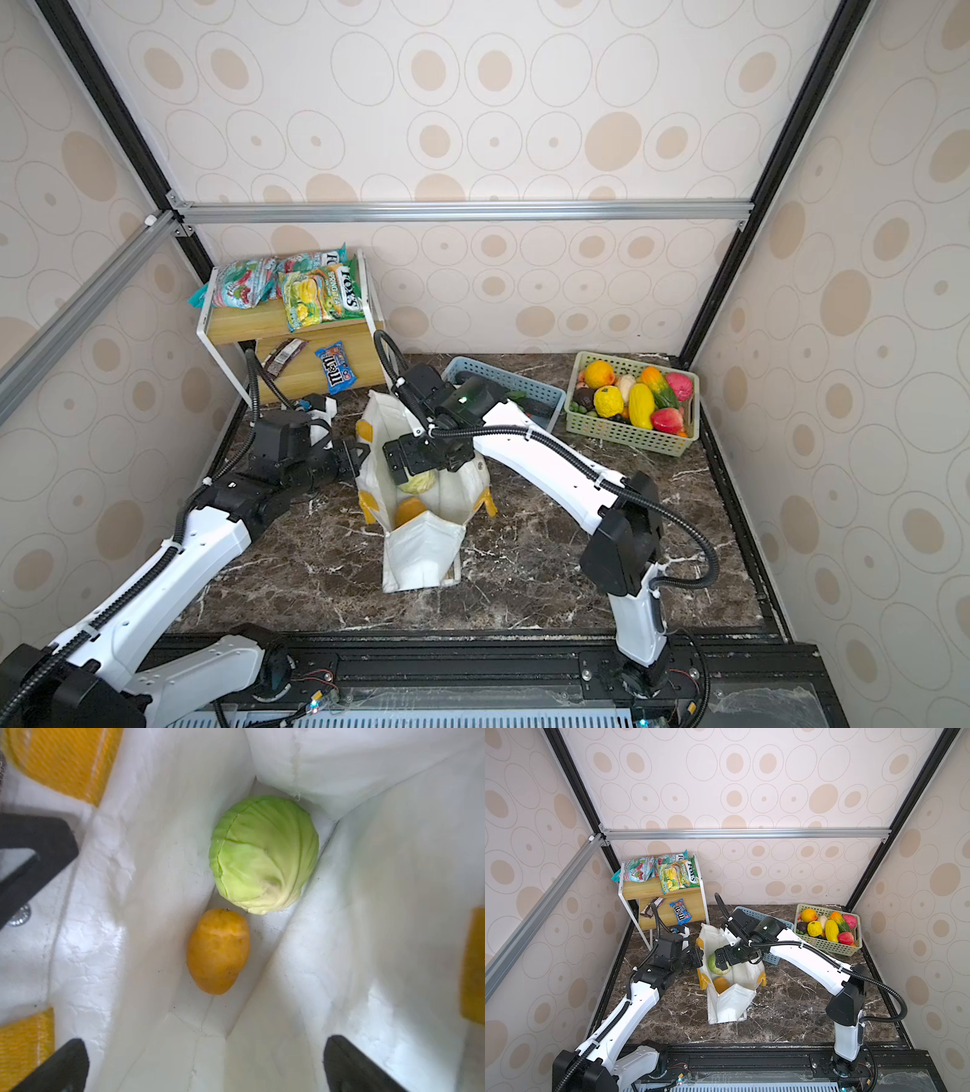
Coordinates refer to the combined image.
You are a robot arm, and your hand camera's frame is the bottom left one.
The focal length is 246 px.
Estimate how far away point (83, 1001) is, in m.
0.143
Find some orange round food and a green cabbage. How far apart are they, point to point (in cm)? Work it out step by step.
Orange round food: at (218, 951), depth ≈ 23.8 cm
Green cabbage: at (264, 854), depth ≈ 19.2 cm
Difference across the image ≈ 8.5 cm
Depth difference = 23.8 − 19.2 = 4.6 cm
Total distance = √(difference across the image² + depth difference²) = √(8.5² + 4.6²) = 9.7 cm
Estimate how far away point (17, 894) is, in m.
0.099
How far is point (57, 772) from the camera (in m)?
0.091
